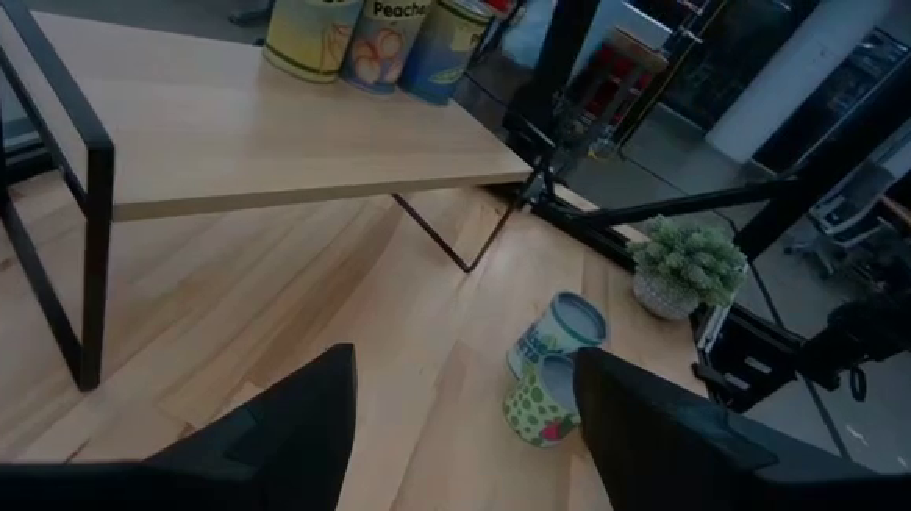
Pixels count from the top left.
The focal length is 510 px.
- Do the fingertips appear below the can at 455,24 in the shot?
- yes
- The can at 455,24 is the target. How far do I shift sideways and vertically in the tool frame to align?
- right 12mm; up 125mm
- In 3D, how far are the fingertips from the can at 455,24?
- 448mm
